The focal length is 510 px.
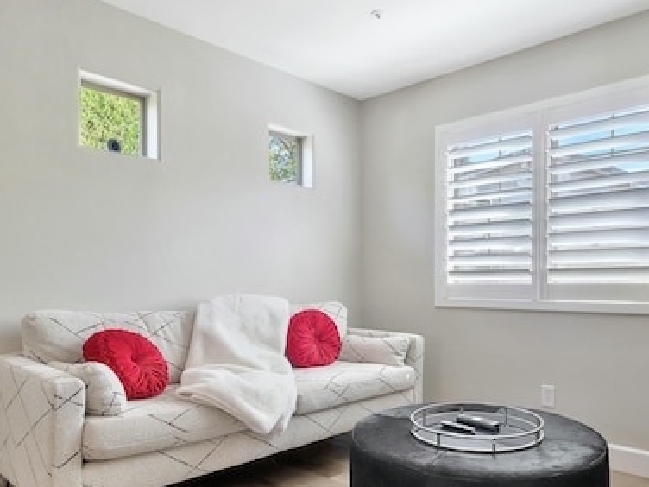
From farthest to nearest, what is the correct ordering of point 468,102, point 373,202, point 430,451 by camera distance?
point 373,202 > point 468,102 > point 430,451

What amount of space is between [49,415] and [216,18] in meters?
2.20

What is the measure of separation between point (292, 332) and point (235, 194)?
0.96 metres

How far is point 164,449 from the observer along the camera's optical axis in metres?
2.11

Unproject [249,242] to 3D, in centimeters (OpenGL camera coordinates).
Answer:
(-47, -1, -345)

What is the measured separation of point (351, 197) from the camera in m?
4.09

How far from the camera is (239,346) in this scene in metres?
2.84

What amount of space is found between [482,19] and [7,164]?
248 centimetres

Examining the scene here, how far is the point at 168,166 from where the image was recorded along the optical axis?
3.14 meters

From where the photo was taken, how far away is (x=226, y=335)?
2.86m

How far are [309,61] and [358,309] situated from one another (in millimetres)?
1826

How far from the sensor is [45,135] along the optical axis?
2.73 m

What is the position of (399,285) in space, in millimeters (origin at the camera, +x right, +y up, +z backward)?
(572, -323, -3782)

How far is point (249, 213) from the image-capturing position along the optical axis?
137 inches

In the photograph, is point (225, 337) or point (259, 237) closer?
point (225, 337)

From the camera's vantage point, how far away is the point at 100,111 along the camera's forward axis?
3.01 meters

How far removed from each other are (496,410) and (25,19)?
282cm

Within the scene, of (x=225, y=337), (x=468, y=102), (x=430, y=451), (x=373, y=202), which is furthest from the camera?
(x=373, y=202)

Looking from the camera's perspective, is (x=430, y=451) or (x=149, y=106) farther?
(x=149, y=106)

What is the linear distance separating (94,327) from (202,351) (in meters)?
0.52

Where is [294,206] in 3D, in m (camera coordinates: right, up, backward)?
(-0.19, 0.25, -3.72)

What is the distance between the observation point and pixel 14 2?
271 centimetres

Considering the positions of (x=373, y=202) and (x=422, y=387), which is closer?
(x=422, y=387)
